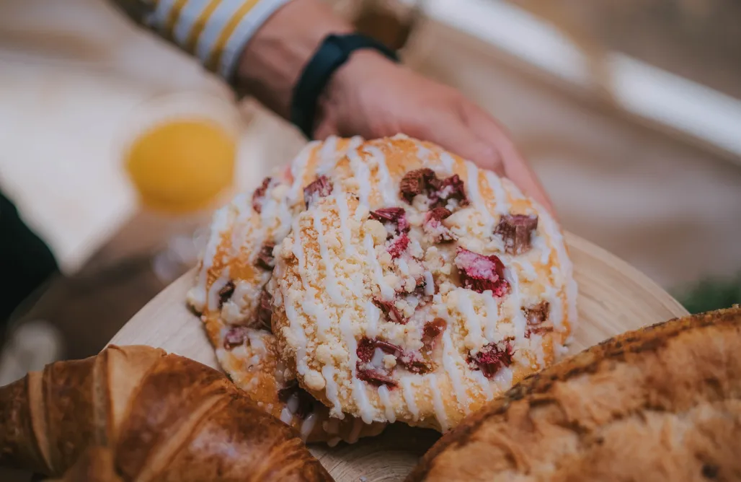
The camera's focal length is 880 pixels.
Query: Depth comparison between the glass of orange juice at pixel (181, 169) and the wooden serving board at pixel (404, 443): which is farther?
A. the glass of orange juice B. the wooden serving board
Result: A.
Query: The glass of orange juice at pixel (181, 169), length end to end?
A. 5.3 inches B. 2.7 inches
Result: A.
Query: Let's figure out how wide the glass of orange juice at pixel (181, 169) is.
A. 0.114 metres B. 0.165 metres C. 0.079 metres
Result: C.
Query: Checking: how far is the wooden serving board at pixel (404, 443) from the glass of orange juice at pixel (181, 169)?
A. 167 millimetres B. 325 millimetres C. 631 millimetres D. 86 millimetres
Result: B.
